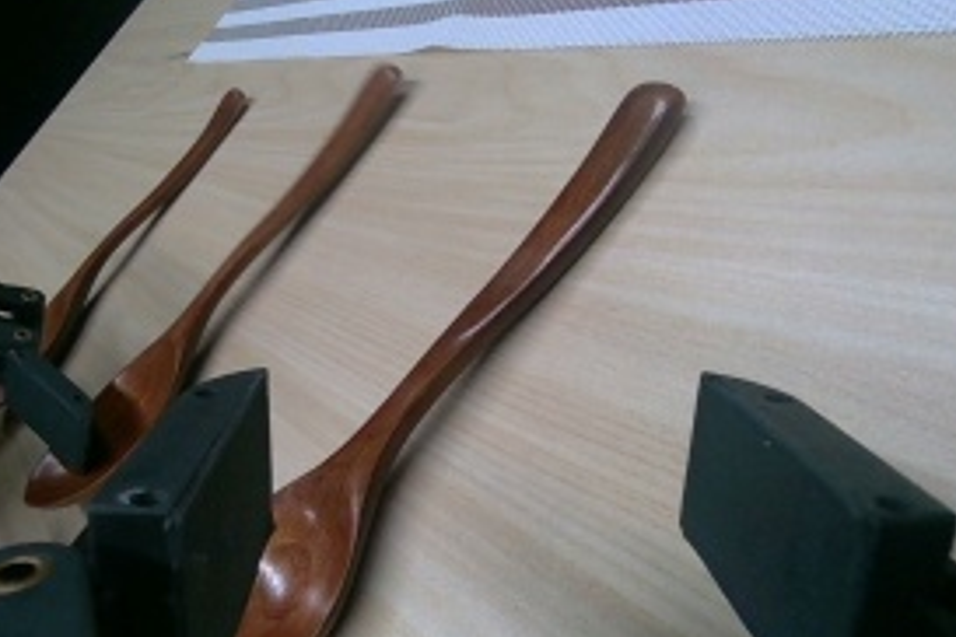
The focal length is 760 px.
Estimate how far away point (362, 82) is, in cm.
28.6
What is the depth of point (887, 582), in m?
0.06
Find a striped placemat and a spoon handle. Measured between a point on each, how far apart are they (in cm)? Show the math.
Striped placemat: at (337, 1), depth ≈ 34.4 cm
Spoon handle: at (632, 145), depth ≈ 17.1 cm
Gap in the image plane ≈ 14.2 cm
Depth gap = 34.4 - 17.1 = 17.3 cm
Total distance = √(gap in the image plane² + depth gap²) = √(14.2² + 17.3²) = 22.4 cm
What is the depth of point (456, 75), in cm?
24.7
